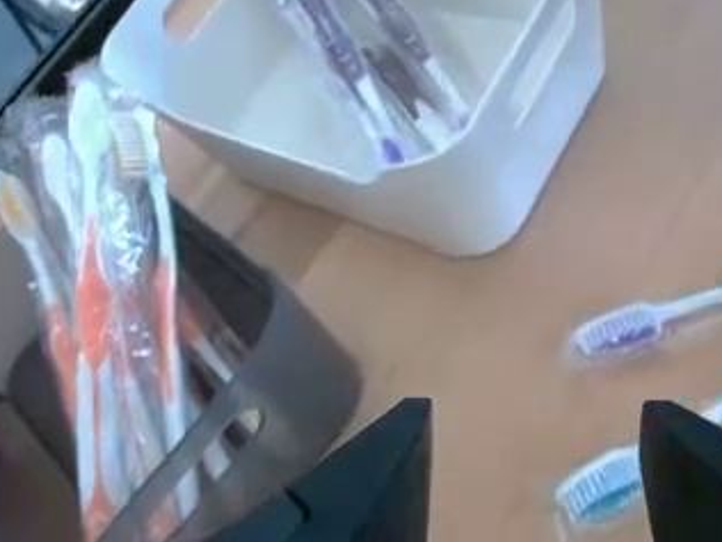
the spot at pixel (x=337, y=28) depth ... 33.9cm.
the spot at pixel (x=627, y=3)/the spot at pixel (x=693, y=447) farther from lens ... The spot at pixel (x=627, y=3).
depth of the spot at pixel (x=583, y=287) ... 28.7cm.
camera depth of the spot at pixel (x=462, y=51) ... 35.5cm.
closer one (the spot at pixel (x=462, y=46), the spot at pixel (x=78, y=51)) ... The spot at pixel (x=462, y=46).
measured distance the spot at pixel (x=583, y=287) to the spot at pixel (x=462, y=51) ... 13.6cm.
